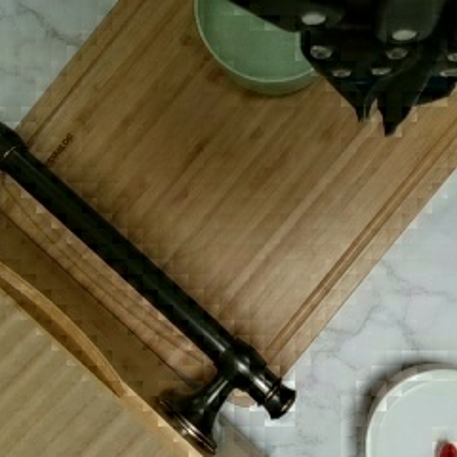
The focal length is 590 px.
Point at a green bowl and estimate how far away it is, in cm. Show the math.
Position in the image: (256, 50)
Edge pixels: (198, 26), (314, 81)
Span in the image = √((314 − 198)² + (81 − 26)²) = 128 px
True span ≈ 9.5 cm
Distance = focal length × true span ÷ span in the image = 590 × 9.5 ÷ 128 = 43.8 cm
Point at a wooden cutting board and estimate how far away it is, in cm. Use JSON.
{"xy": [263, 193], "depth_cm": 47.4}
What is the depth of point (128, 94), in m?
0.48
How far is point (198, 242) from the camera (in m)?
0.47
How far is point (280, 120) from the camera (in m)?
0.48
